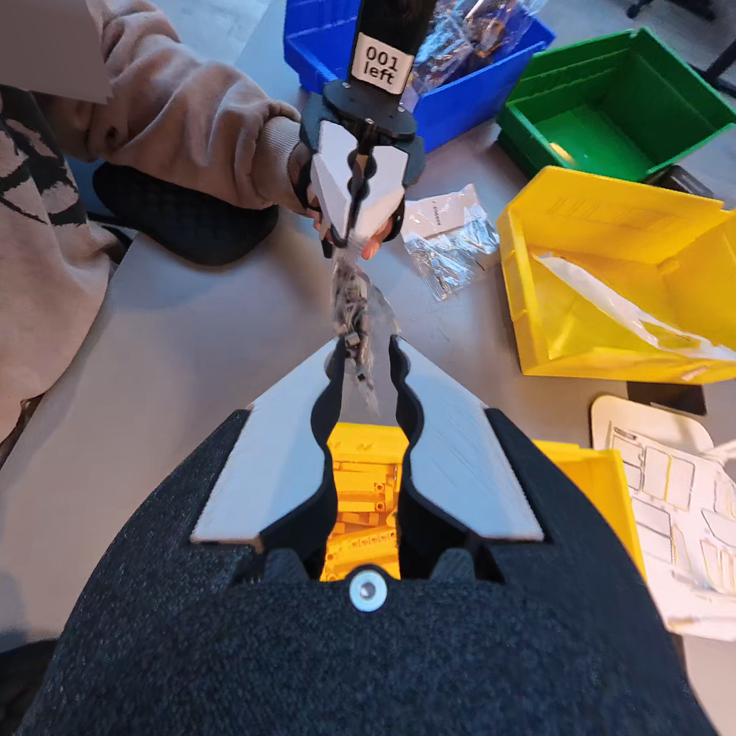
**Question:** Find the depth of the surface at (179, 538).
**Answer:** ~6.2 centimetres

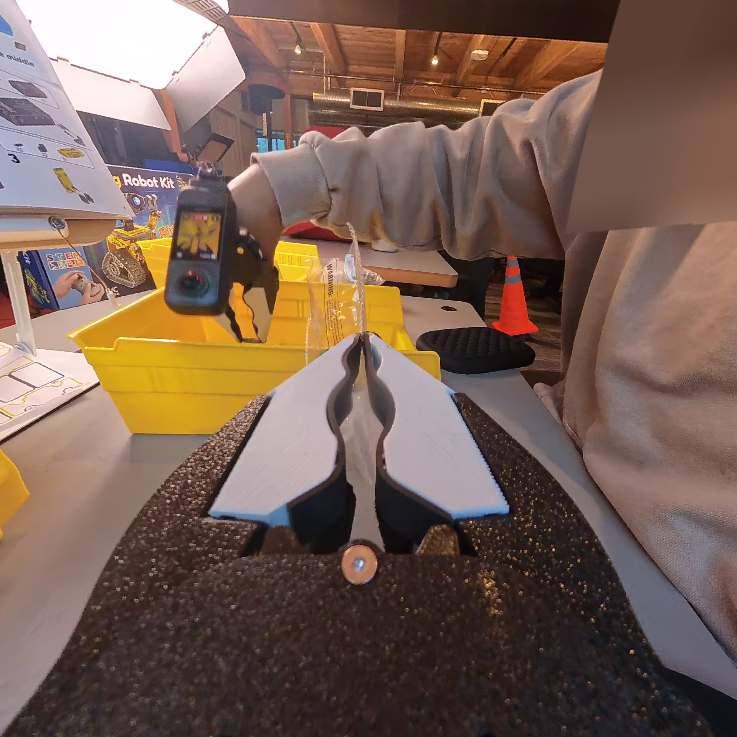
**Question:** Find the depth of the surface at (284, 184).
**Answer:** ~31.1 centimetres

